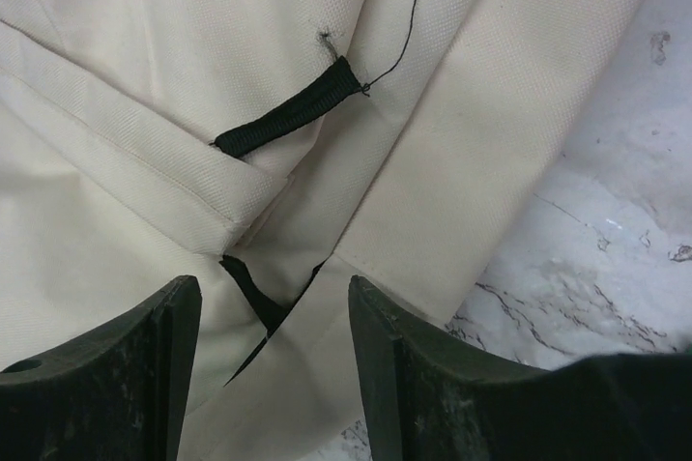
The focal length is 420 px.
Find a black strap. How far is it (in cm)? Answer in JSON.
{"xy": [337, 84], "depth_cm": 12.5}
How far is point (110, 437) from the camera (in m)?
0.08
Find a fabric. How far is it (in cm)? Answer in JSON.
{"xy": [61, 197], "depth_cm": 19.9}
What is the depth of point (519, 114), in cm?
12.7
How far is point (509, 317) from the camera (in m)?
0.18
